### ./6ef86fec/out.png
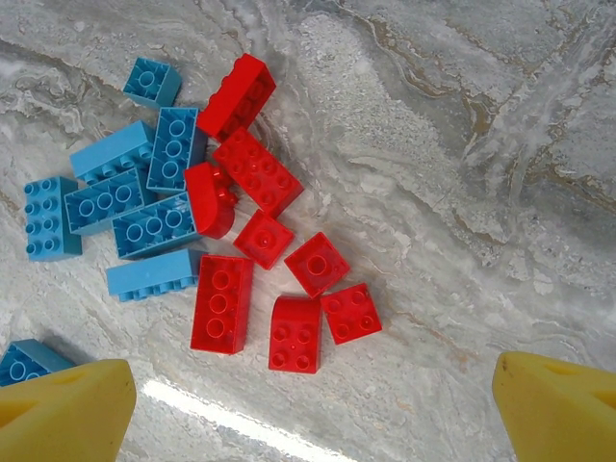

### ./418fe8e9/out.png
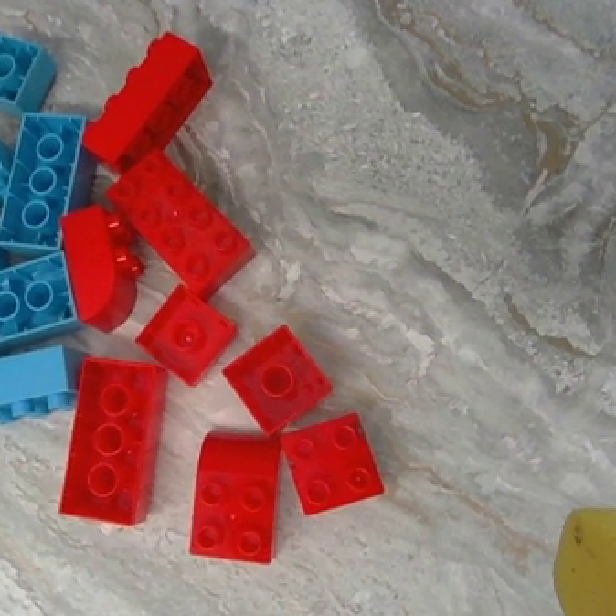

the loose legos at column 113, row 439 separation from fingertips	20.6 centimeters
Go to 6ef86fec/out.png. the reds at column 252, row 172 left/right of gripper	left
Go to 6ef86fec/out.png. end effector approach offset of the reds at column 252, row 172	19.0 centimeters
